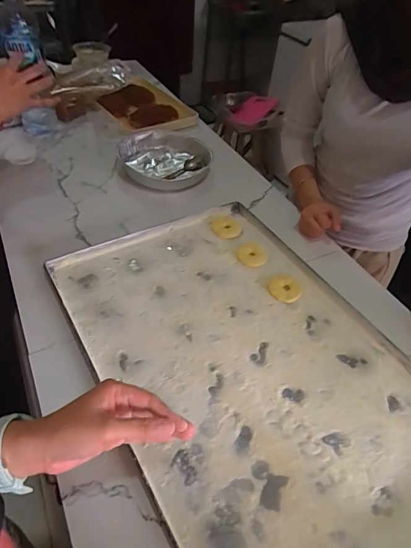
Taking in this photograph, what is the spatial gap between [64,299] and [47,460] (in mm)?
329

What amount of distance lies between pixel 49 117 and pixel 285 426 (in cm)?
95.0

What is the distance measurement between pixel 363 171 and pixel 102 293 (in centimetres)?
55.9

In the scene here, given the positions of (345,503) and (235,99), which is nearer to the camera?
(345,503)

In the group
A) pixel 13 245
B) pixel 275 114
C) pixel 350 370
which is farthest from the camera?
pixel 275 114

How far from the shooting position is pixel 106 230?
78.1 cm

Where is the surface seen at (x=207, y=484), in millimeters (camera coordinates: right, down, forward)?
(3, 245, 453)

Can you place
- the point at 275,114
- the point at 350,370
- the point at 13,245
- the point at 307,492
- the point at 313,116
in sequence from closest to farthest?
the point at 307,492
the point at 350,370
the point at 13,245
the point at 313,116
the point at 275,114

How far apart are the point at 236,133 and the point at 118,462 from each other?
2.023m

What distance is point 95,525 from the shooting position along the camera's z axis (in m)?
0.422

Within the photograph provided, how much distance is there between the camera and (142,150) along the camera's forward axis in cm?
96.1

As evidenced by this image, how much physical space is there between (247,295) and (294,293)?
0.083 m

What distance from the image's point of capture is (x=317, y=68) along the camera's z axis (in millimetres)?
725

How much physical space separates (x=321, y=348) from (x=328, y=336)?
2.6 centimetres

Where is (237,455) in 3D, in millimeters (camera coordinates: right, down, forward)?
(39, 224, 479)

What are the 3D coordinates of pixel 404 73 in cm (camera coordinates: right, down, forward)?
(31.5, -31.8, 61.5)

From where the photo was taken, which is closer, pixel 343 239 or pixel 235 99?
pixel 343 239

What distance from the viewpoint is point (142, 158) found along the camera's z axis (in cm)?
93.5

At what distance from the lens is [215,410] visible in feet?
1.705

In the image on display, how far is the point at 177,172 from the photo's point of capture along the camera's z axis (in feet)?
3.075

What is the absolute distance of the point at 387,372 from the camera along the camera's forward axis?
57.4 cm

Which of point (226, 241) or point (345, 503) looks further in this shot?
point (226, 241)

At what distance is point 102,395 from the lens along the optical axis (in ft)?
1.160
